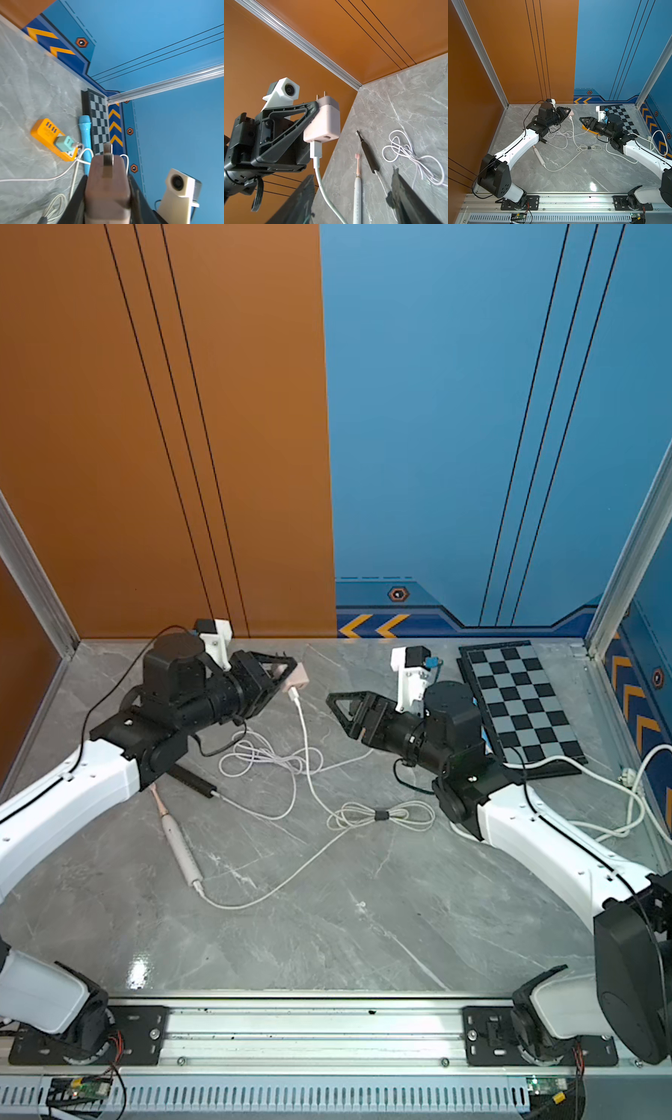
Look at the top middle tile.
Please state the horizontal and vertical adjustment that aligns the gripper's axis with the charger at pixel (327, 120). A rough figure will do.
Left 3 cm and up 2 cm
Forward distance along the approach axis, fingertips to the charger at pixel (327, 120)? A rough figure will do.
Approximately 6 cm
